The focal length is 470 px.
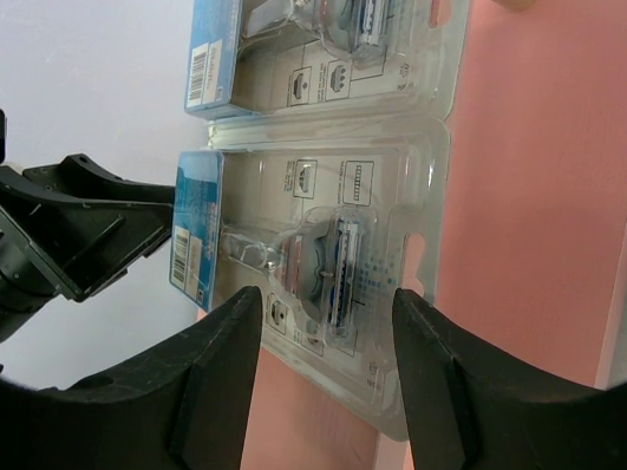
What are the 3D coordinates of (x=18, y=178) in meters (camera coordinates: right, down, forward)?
(-0.192, -0.037, 0.305)

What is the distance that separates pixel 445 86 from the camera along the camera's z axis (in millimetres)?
141

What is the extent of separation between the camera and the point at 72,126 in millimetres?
678

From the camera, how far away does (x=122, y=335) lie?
0.773 m

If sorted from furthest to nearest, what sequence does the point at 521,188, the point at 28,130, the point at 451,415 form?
1. the point at 28,130
2. the point at 521,188
3. the point at 451,415

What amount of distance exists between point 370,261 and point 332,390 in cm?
5.1

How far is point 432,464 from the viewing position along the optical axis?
88mm

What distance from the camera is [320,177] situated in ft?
0.612

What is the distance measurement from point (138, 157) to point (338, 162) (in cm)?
63.1

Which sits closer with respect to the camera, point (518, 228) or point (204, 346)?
point (204, 346)

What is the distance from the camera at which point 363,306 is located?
0.158 m

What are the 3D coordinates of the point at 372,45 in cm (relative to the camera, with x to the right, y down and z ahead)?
(2.0, -6.5, 15.8)

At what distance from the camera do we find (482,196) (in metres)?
0.319

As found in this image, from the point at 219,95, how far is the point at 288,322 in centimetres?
12.1

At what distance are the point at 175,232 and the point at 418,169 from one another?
6.81 inches

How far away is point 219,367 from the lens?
0.096 metres

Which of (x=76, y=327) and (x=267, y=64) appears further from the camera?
(x=76, y=327)

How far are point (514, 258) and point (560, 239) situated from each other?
3.3 cm

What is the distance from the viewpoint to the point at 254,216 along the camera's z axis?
22.5 centimetres

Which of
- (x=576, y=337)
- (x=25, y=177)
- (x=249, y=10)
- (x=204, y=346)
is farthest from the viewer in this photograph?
(x=25, y=177)

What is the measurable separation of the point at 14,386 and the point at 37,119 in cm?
73.1

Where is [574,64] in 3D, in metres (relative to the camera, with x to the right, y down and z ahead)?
(0.155, -0.101, 0.268)

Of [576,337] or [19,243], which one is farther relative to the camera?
[19,243]
